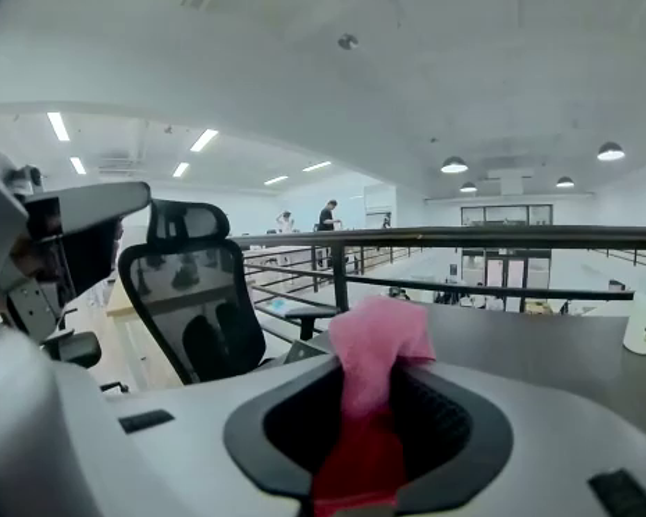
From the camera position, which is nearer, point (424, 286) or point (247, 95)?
point (424, 286)

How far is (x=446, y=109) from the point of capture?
2916 mm

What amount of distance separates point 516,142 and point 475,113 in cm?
158.7

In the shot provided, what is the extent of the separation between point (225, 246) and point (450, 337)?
0.87 metres

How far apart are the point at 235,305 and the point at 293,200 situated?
19.315 feet

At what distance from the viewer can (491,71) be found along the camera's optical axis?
1788 millimetres

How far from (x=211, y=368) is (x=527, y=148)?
647.4 cm

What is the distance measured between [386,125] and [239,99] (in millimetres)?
2909

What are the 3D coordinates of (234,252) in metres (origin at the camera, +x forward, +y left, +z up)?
(0.908, 0.385, 0.025)

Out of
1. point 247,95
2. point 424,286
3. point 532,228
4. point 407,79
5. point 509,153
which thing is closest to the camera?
point 532,228

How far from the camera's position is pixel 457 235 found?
61.5cm

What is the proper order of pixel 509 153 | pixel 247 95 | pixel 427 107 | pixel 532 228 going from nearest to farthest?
pixel 532 228 < pixel 247 95 < pixel 427 107 < pixel 509 153

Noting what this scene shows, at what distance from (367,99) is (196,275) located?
3.88m

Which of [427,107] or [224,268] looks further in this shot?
[427,107]

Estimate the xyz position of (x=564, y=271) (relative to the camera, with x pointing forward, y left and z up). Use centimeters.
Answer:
(397.6, -764.1, -53.7)

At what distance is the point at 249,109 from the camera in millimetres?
2003

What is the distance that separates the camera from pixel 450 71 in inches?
82.04

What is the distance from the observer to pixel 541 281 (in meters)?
4.71

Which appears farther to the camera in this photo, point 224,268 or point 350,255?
point 350,255

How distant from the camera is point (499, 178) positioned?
4.23m

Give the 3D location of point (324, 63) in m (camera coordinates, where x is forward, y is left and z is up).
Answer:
(2.368, 0.130, 2.779)

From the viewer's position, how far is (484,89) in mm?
2174

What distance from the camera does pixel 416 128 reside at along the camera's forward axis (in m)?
3.70
